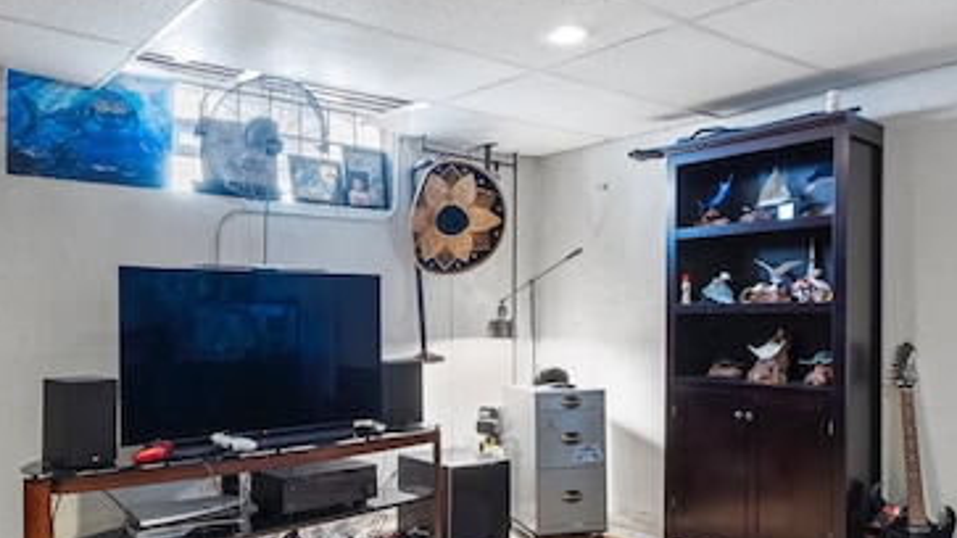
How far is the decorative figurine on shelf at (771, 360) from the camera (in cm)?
354.5
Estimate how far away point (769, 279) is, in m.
3.55
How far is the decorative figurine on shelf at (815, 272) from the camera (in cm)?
333.7
